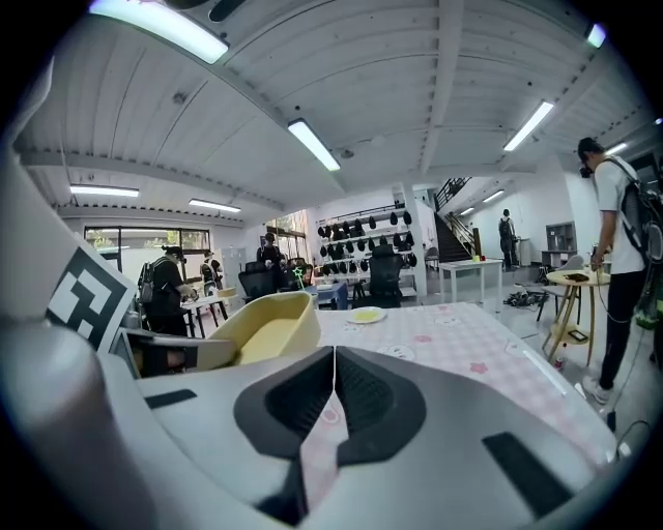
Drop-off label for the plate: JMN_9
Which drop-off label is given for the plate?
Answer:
JMN_9
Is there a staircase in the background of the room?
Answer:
Yes, a staircase is visible in the background.
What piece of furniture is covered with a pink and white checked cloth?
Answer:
Table
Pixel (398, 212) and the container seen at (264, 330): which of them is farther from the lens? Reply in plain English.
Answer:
Checking pixel (398, 212) against the container seen at (264, 330), the farther from the camera turns out to be pixel (398, 212).
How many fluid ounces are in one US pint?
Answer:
16 fluid ounces
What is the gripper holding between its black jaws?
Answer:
Nothing
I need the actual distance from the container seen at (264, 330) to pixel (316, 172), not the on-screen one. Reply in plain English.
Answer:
The direct distance between the container seen at (264, 330) and pixel (316, 172) works out to 3.51 meters.
